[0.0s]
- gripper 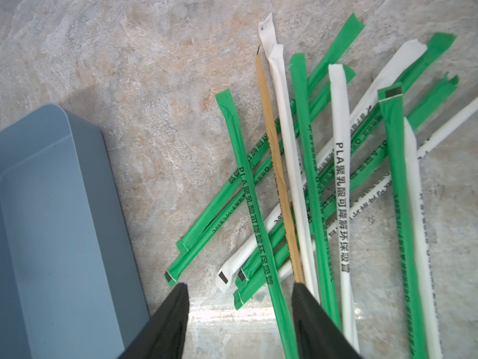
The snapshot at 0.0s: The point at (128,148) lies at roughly 0.22 metres from the camera.
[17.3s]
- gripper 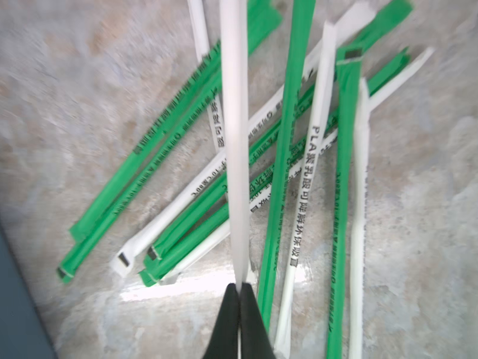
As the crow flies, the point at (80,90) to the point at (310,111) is 0.17 metres.
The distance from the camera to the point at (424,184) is 0.14 metres.
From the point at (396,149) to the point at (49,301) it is 0.29 metres.
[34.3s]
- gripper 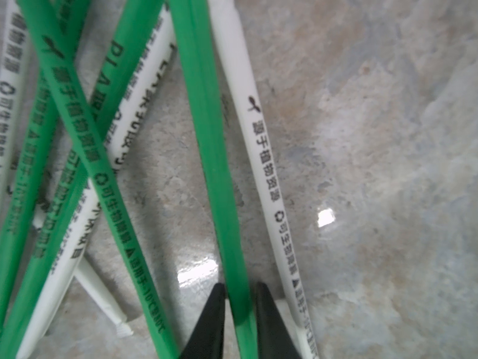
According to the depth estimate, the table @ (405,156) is 0.07 metres from the camera.
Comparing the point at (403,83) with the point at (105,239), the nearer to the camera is the point at (403,83).
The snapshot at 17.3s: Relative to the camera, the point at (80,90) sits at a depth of 0.15 metres.
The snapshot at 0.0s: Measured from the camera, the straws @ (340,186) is 0.15 metres away.
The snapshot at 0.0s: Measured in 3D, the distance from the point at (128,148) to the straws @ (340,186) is 0.21 metres.
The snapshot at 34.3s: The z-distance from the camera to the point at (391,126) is 0.07 metres.
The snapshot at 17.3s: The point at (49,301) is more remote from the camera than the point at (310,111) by 0.03 metres.
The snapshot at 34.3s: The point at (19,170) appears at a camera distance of 0.08 metres.
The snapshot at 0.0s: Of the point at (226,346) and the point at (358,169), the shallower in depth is the point at (358,169).
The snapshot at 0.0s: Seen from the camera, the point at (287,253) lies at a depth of 0.16 metres.
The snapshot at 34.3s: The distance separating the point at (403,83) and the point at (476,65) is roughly 0.02 metres.
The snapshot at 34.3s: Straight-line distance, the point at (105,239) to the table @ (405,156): 0.13 metres.
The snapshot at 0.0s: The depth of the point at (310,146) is 0.15 metres.
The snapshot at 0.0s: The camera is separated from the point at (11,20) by 0.27 metres.
